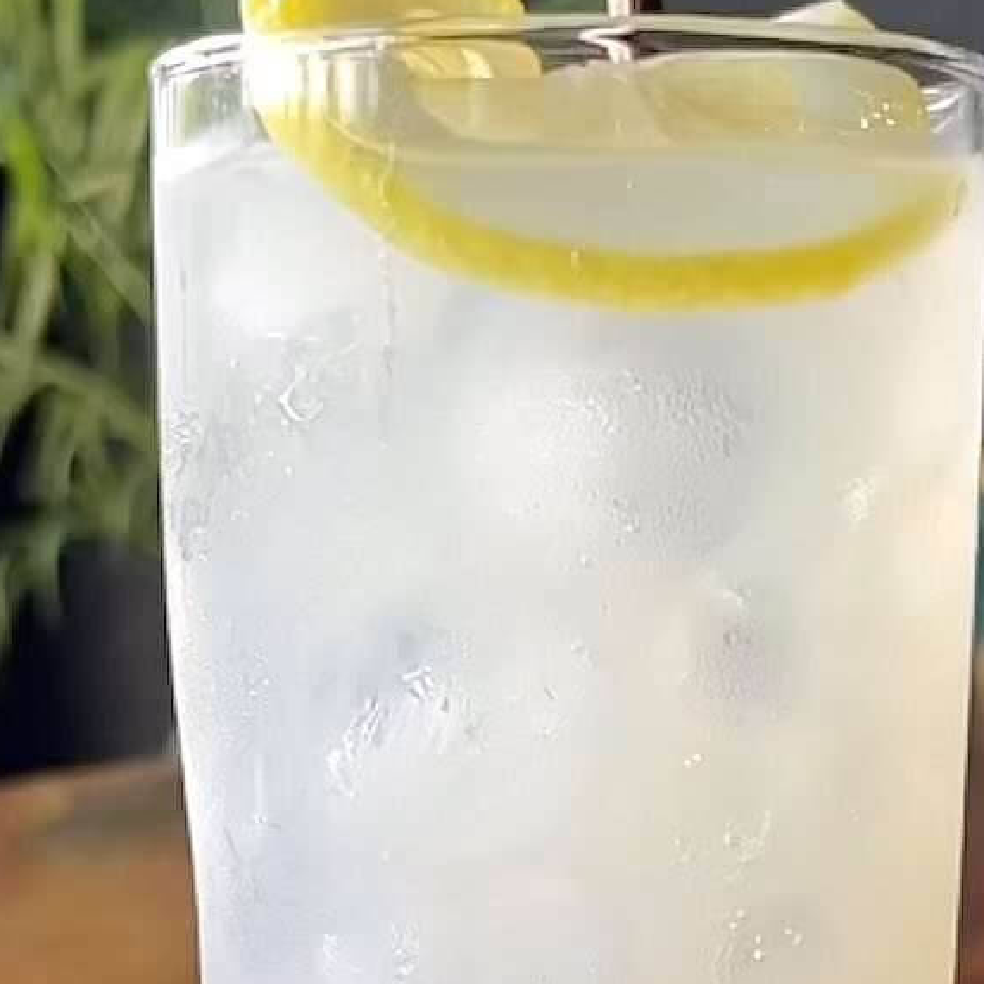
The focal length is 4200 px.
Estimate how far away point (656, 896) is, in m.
0.358
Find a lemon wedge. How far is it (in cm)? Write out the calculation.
Position in the image: (575, 130)
Endpoints: (244, 25), (927, 237)
Span in pixels = sqrt((927 - 244)**2 + (237 - 25)**2) = 715 px
True span ~ 6.0 cm
Distance from the camera = focal length * true span / span in pixels = 4200 * 6.0 / 715 = 35.2 cm
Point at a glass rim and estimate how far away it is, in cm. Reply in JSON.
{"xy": [589, 35], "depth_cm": 33.9}
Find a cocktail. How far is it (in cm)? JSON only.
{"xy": [568, 883], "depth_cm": 35.7}
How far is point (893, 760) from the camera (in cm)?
37.0
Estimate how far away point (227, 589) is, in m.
0.373
